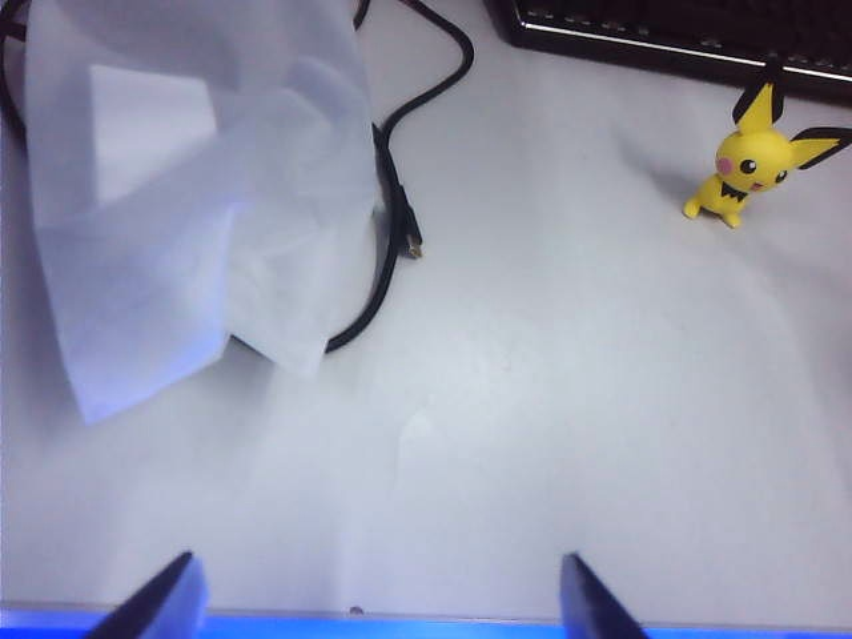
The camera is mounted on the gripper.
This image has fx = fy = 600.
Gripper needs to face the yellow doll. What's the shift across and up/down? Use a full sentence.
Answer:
To face the yellow doll head-on, the hand should translate 0.150 m right and 0.012 m up.
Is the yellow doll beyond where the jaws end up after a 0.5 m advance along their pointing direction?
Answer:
no
